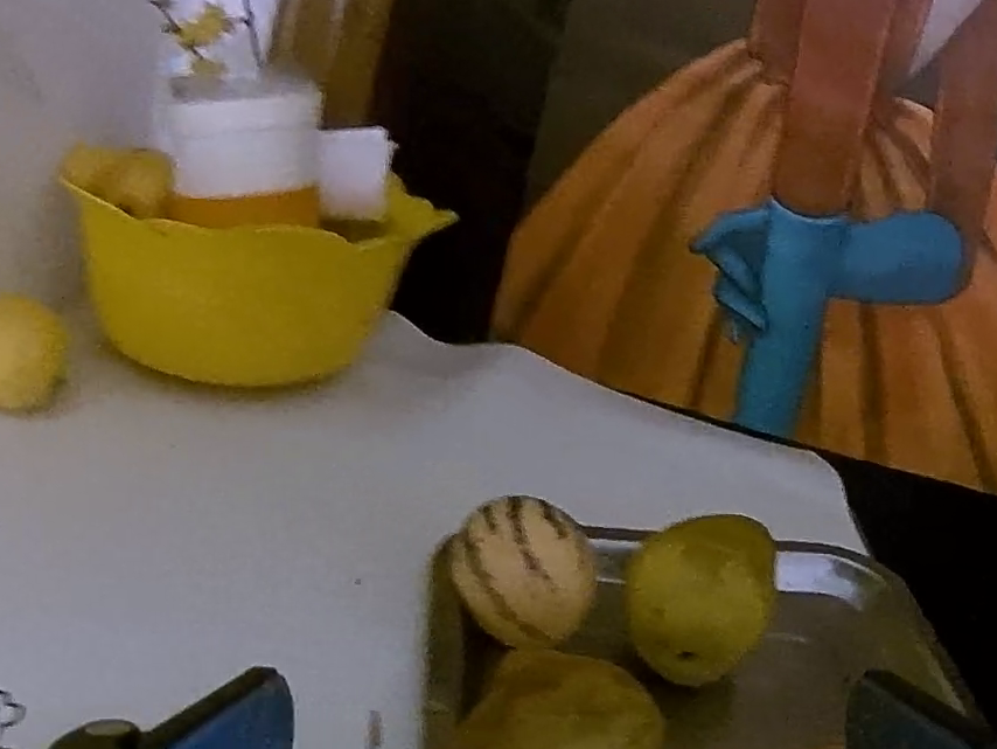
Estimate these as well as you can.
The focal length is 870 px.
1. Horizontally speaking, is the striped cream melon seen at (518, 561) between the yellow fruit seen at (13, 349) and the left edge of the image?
no
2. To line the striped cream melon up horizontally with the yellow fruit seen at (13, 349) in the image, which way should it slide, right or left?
left
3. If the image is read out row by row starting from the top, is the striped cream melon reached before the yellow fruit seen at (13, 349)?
no
